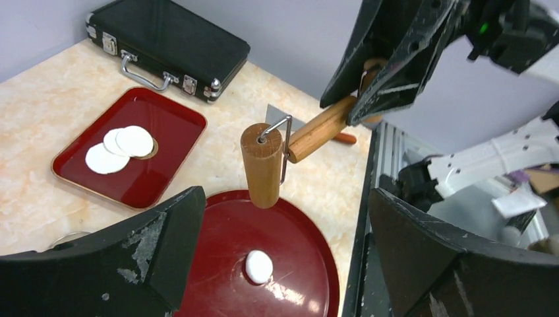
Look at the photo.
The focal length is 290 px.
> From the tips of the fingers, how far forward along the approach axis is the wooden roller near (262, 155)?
5 cm
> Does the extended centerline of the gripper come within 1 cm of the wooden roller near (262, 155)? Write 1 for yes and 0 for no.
0
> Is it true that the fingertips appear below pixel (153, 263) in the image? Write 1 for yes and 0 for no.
0
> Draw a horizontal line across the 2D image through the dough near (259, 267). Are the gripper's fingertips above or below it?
above
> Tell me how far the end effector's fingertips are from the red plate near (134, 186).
41 cm
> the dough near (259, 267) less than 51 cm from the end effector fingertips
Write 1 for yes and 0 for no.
1
